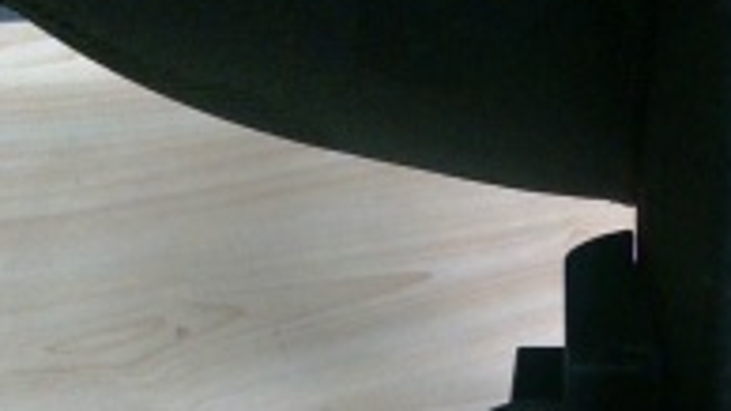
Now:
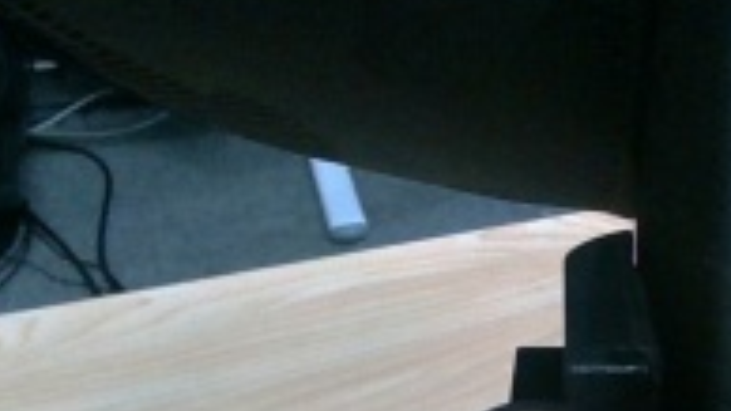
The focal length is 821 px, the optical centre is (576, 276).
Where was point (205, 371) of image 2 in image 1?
[132, 117]
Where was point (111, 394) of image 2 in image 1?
[12, 129]
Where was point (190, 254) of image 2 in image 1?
hidden
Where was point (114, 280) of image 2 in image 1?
out of view
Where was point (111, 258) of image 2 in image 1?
out of view
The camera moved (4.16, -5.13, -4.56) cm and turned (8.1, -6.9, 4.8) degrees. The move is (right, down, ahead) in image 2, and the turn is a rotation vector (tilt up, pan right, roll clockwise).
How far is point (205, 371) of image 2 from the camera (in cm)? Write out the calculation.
In image 1: (132, 117)
Lens distortion: small
Corrected for the turn = (132, 117) rotated by (-8.1, 6.9, -4.8) degrees = (251, 271)
Disparity in y = 271 - 371 = -100 px
Pixels from centre = 271 - 276 = -5 px
Depth = (focal length · move down - pixels from centre · move ahead) / disparity = (821 · (-5.13) - (-5) · (-4.56)) / (-100) = (-4211.73 - 22.8) / (-100) = -4234.53 / (-100) = 42.3 cm
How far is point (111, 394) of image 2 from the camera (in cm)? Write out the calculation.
In image 1: (12, 129)
Lens distortion: small
Corrected for the turn = (12, 129) rotated by (-8.1, 6.9, -4.8) degrees = (147, 292)
Disparity in y = 292 - 394 = -102 px
Pixels from centre = 292 - 276 = 16 px
Depth = (focal length · move down - pixels from centre · move ahead) / disparity = (821 · (-5.13) - 16 · (-4.56)) / (-102) = (-4211.73 - (-72.96)) / (-102) = -4138.77 / (-102) = 40.6 cm
